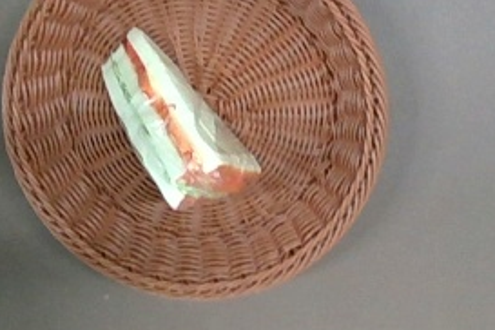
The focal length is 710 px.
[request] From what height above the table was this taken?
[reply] 58.3 centimeters.
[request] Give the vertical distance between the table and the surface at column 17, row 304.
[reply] 0.0 centimeters.
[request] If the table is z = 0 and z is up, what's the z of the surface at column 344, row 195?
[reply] 4.9 centimeters.
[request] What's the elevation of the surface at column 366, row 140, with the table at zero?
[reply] 5.6 centimeters.
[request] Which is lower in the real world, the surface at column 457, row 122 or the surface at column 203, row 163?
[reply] The surface at column 457, row 122.
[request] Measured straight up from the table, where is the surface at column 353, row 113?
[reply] 3.6 centimeters.
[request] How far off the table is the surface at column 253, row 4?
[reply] 1.6 centimeters.
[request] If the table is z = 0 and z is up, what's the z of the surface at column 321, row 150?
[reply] 1.9 centimeters.
